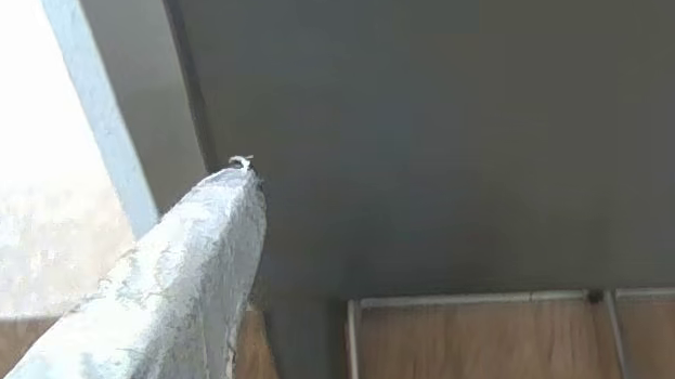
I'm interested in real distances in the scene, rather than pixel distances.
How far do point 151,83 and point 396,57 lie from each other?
703 millimetres

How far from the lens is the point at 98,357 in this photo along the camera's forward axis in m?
0.09

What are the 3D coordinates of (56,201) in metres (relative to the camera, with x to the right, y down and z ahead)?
(-0.441, 0.022, 1.251)

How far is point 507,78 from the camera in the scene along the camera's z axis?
29.1cm

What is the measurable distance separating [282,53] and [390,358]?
2.426 feet

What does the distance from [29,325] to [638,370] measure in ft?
2.78

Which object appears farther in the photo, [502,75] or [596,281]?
[596,281]

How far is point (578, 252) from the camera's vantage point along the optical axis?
359 mm

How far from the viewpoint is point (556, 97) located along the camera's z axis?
0.29m

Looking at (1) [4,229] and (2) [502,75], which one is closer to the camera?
(2) [502,75]

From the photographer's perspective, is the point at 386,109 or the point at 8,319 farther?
the point at 8,319

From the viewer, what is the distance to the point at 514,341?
0.96m

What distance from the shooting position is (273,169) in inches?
13.04

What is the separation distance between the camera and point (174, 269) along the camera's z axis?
0.10 metres

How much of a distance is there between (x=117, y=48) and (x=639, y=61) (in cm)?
67.3

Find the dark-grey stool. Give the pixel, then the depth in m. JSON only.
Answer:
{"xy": [588, 42], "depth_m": 0.276}

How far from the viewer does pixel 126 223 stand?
3.956 ft

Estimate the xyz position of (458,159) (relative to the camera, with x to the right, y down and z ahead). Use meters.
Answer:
(0.056, -0.014, 0.321)
